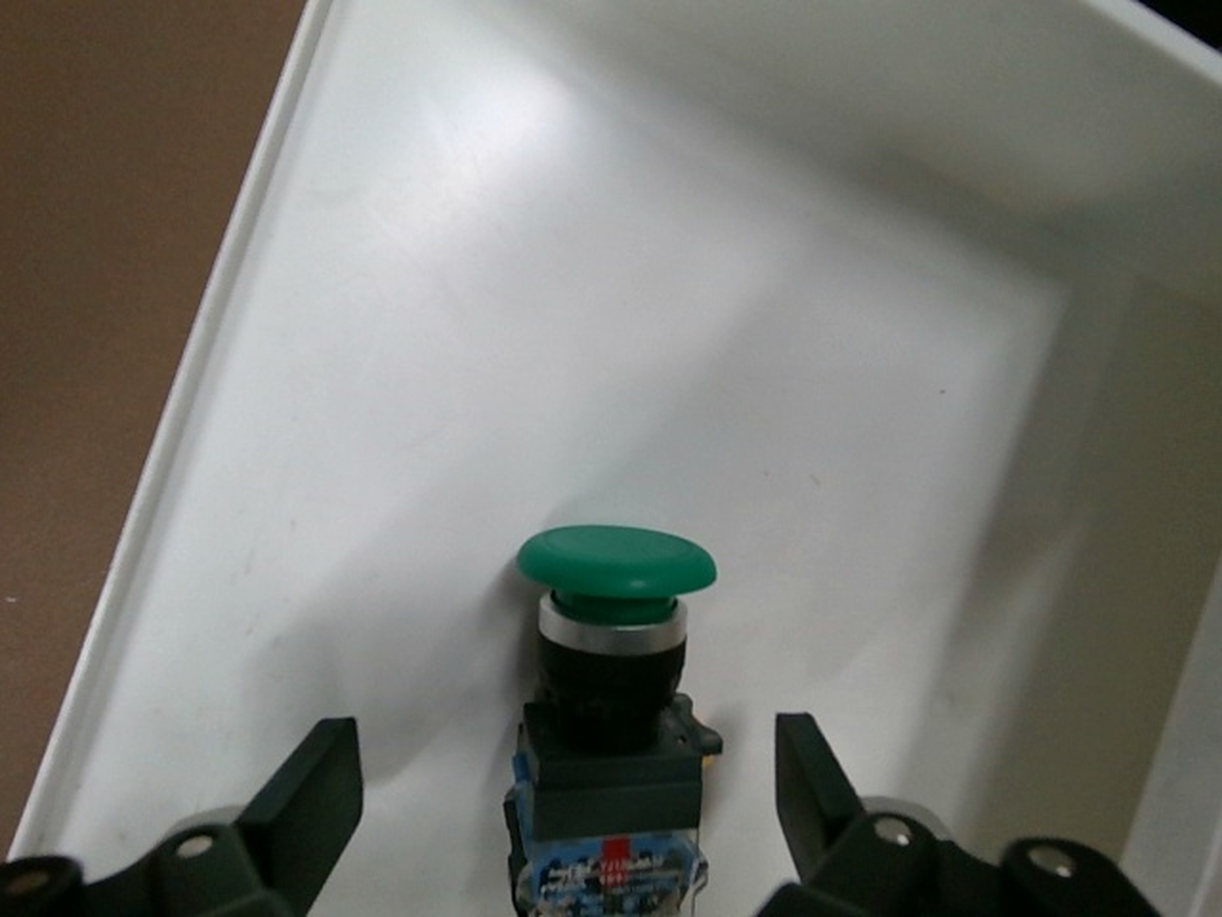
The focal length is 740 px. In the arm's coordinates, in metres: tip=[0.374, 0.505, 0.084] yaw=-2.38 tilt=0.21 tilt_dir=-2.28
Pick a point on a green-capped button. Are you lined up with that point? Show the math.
Green-capped button: at (611, 661)
Going straight down, the gripper lands at: (566, 730)
Error right in the image: about 0.004 m
Error up in the image: about 0.026 m
Image right, in the arm's axes = (cos(yaw), sin(yaw)) = (cos(-2.38), sin(-2.38)) = (-0.724, -0.690)
Image up, in the arm's axes = (-sin(yaw), cos(yaw)) = (0.690, -0.724)
Move = error right * image right + error up * image up = 0.004 * (-0.724, -0.690) + 0.026 * (0.690, -0.724) = (0.015, -0.022) m
Target = tip + move = (0.374, 0.505) + (0.015, -0.022) = (0.389, 0.483) m
Distance to move = sqrt(0.015^2 + (-0.022)^2) = 0.027 m
Lined up (within 0.02 m)? 0.027 >= 0.02, so no
